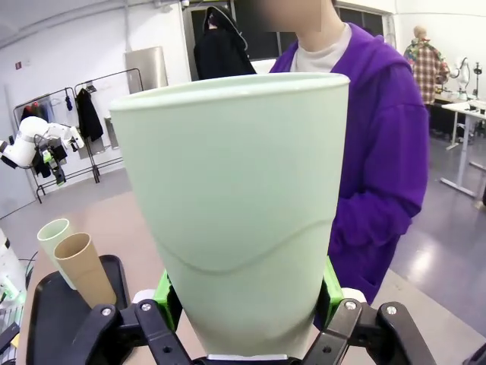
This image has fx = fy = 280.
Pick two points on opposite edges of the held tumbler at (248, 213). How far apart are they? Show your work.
True span ~ 6.2 cm
Endpoints: (142, 212), (334, 215)
Span in the image = sqrt((334 - 142)**2 + (215 - 212)**2) = 192 px
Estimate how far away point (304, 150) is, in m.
0.07
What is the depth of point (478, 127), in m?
3.71
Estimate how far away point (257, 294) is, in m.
0.09
